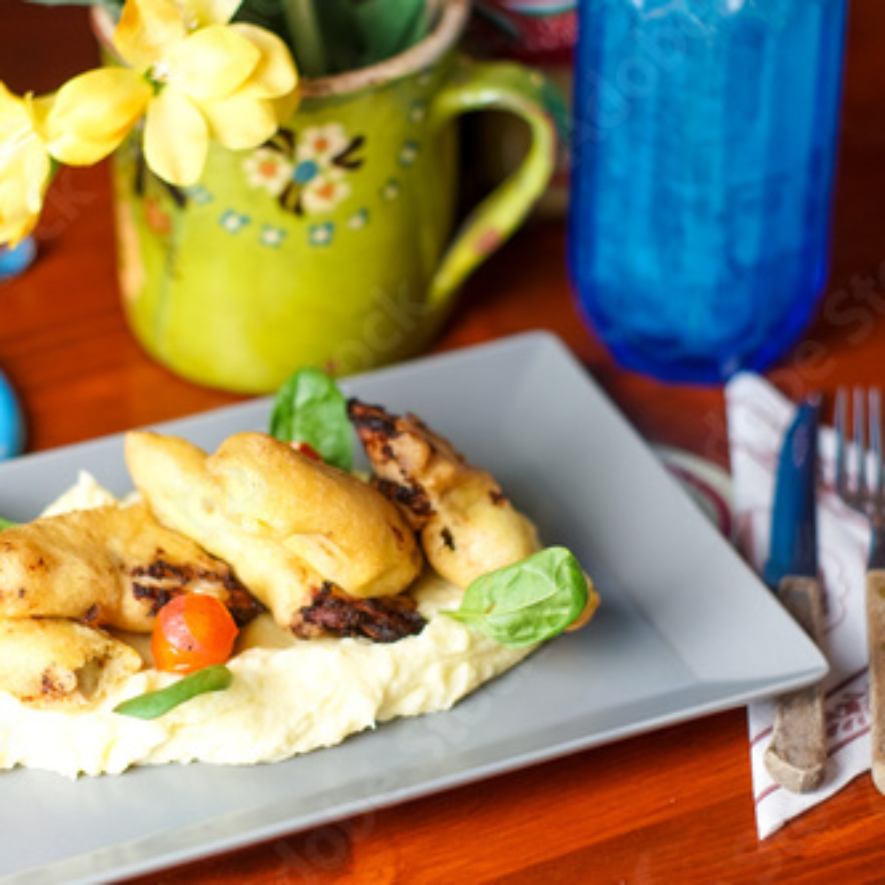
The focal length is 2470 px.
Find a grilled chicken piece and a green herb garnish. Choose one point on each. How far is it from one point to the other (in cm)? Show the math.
Grilled chicken piece: pixel (65, 596), depth: about 78.1 cm
Green herb garnish: pixel (527, 599), depth: about 78.0 cm
Difference in the image plane: about 14.6 cm
Depth difference = 78.1 - 78.0 = 0.1 cm
Straight-line distance = sqrt(difference in the image plane^2 + depth difference^2) = sqrt(14.6^2 + 0.1^2) = 14.6 cm
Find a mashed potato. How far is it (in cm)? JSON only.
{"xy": [216, 721], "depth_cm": 76.9}
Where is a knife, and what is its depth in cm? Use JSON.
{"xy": [801, 596], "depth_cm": 84.8}
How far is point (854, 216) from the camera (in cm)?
108.6
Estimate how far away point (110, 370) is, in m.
1.000
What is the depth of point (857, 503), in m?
0.917
